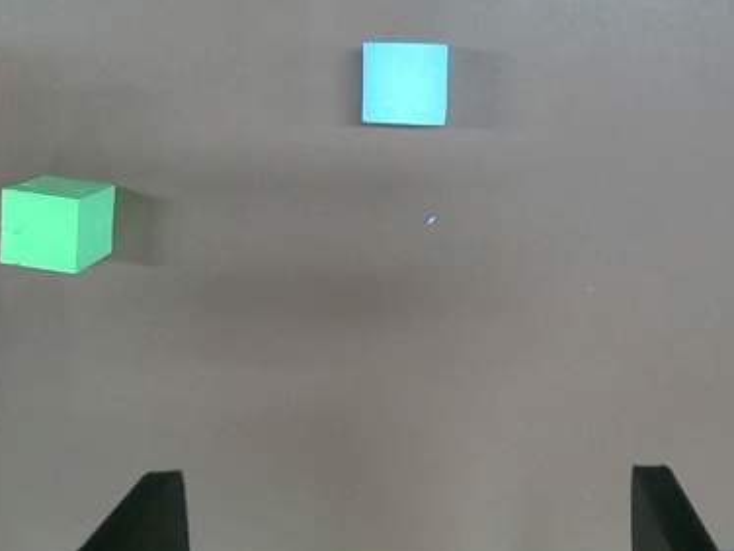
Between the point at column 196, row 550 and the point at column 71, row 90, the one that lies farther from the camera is the point at column 196, row 550.
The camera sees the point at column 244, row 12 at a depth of 599 millimeters.
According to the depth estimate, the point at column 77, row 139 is 648 millimeters from the camera.
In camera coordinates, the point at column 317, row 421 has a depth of 694 millimeters.
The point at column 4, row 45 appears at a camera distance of 634 millimeters.
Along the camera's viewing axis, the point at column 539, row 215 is 614 millimeters out.
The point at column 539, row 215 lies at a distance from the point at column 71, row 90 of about 398 millimeters.
